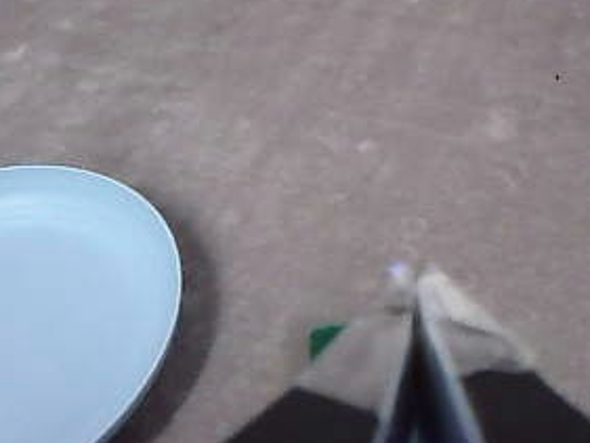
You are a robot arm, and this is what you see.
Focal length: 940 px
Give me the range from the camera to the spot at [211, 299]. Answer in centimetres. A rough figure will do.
Roughly 47 cm.
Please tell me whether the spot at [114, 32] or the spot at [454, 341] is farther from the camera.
The spot at [114, 32].
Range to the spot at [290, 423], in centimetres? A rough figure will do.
Roughly 9 cm.
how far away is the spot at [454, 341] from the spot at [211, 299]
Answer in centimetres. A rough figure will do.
Roughly 37 cm.
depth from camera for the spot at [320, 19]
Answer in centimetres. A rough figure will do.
Roughly 61 cm.
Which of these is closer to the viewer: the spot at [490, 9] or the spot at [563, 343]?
The spot at [563, 343].
